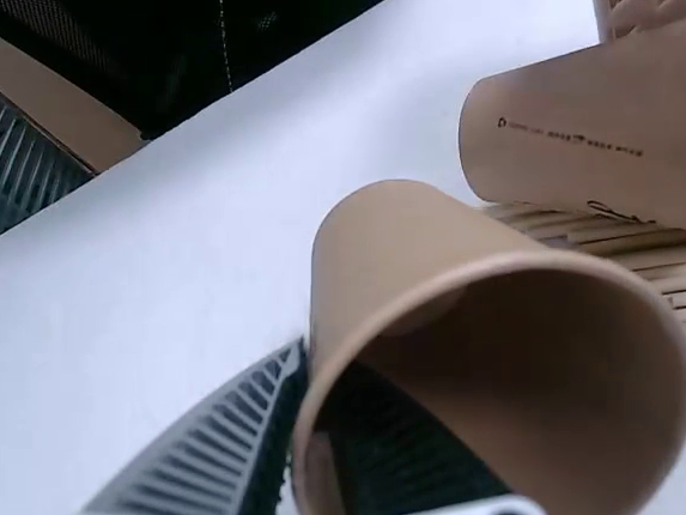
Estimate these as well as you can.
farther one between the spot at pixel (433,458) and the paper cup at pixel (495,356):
The paper cup at pixel (495,356).
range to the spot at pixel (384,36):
32 cm.
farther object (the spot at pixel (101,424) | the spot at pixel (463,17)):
The spot at pixel (463,17).
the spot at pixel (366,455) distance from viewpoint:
10 cm.
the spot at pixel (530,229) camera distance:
21 cm.
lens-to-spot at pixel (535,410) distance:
15 cm.
